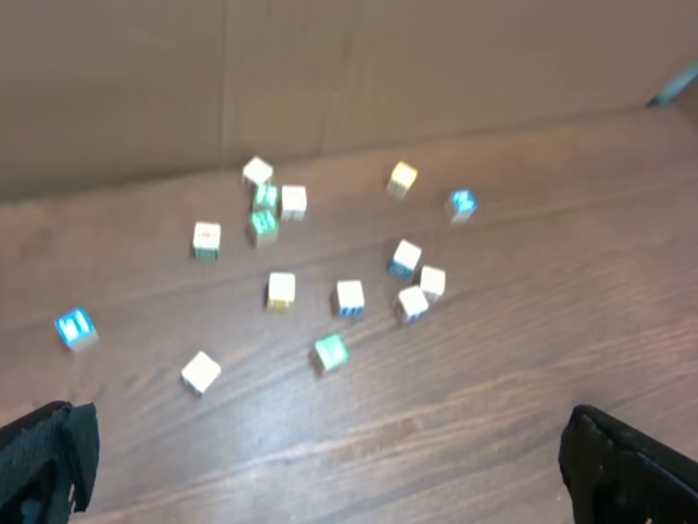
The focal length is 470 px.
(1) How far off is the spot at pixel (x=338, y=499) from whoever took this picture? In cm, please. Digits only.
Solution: 49.1
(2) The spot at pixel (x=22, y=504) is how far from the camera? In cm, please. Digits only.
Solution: 7.7
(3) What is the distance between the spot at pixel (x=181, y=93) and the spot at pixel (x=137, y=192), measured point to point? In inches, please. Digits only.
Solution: 6.2
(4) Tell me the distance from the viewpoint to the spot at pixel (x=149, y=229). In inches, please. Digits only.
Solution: 22.9
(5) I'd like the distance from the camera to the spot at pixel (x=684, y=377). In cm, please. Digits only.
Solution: 66.8
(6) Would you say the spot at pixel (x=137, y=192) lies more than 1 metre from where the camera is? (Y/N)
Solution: N.
